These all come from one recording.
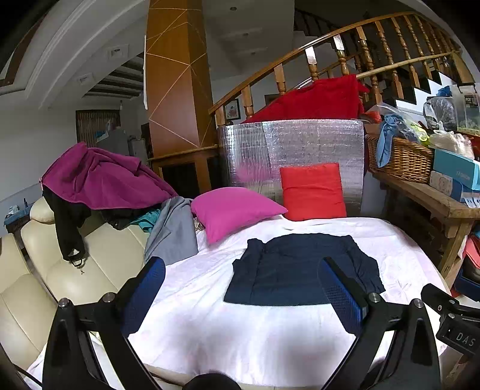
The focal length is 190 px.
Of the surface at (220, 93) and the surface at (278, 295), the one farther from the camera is the surface at (220, 93).
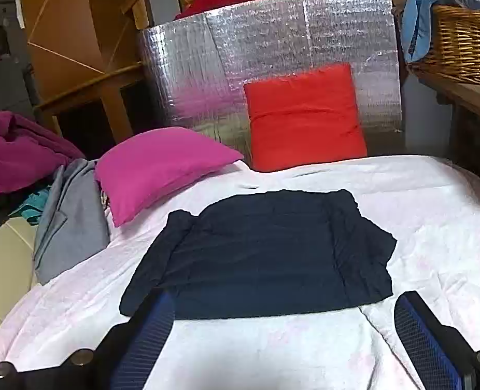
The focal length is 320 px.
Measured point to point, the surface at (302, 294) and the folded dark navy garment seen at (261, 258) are 0.10 m apart.
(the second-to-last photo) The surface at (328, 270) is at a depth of 0.09 m.
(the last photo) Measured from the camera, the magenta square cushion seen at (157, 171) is 0.86 m away.
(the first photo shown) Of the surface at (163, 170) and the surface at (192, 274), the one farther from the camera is the surface at (163, 170).
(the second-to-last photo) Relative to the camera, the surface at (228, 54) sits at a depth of 3.07 m.
